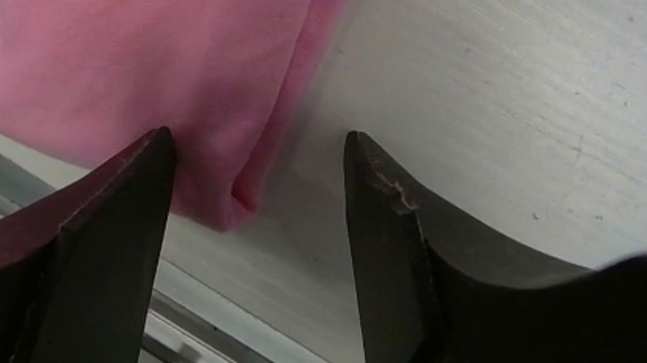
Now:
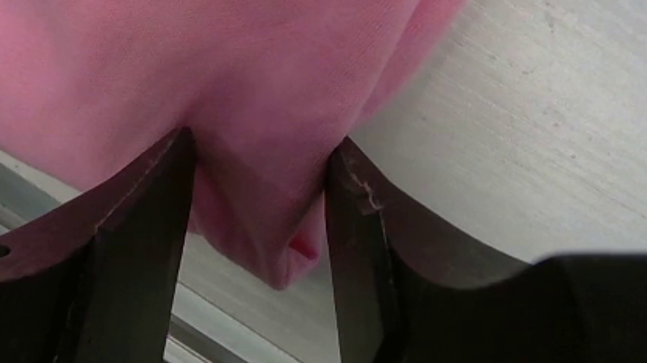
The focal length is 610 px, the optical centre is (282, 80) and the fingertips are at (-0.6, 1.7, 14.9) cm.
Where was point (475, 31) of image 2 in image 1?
out of view
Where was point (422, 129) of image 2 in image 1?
[340, 62]
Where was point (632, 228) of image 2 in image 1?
[549, 154]
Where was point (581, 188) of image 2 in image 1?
[495, 114]
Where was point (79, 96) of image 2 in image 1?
[7, 42]
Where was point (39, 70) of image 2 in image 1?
out of view
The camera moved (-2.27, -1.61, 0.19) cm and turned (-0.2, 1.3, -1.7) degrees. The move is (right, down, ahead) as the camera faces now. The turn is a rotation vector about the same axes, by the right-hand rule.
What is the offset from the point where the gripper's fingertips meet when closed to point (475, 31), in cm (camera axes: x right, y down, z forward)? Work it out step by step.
Match in image 1: out of view, so can't triangulate
Depth ≈ 13.5 cm
Right of the camera = (x - centre x) · depth / focal length = (475 - 282) · 13.5 / 610 = 4.3 cm
Down from the camera = (y - centre y) · depth / focal length = (31 - 80) · 13.5 / 610 = -1.1 cm
Offset = (right, down, depth) - fingertips = (4.3, -1.1, 13.5) - (-0.6, 1.7, 14.9) = (4.9, -2.8, -1.4) cm
Is that point where the fingertips would close? no
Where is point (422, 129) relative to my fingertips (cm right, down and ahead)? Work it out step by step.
Match in image 1: (340, 62)
Lens distortion: small
With the camera's turn undone = (340, 62) rotated by (0.2, -1.3, 1.7) degrees = (327, 61)
Parallax in x = 327 - 422 = -95 px
Pixels from centre = 327 - 282 = 45 px
Depth = (focal length · move right - pixels from centre · move ahead) / parallax = (610 · (-2.27) - 45 · 0.19) / (-95) = (-1384.7 - 8.55) / (-95) = -1393.25 / (-95) = 14.7 cm
Right of the camera = (x - centre x) · depth / focal length = (422 - 282) · 14.7 / 610 = 3.4 cm
Down from the camera = (y - centre y) · depth / focal length = (129 - 80) · 14.7 / 610 = 1.2 cm
Offset = (right, down, depth) - fingertips = (3.4, 1.2, 14.7) - (-0.6, 1.7, 14.9) = (4.0, -0.5, -0.2) cm
Is that point where the fingertips would close? maybe
